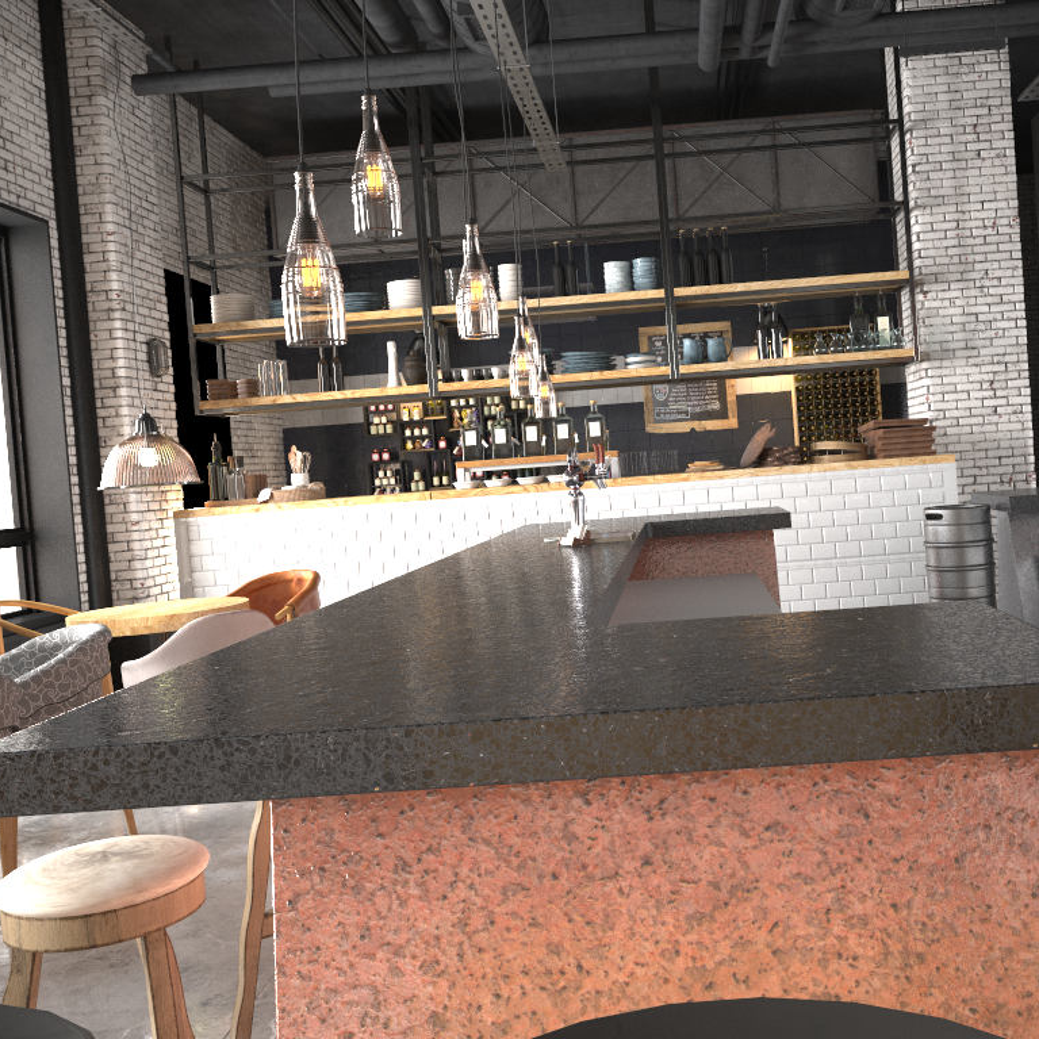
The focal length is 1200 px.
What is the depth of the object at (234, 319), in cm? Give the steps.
Opposite edges: (214, 322), (255, 317)
Real size ≈ 33.7 cm
Size in the image = √((255 - 214)² + (322 - 317)²) = 41 px
Distance = focal length · real size / size in the image = 1200 · 33.7 / 41 = 986.3 cm
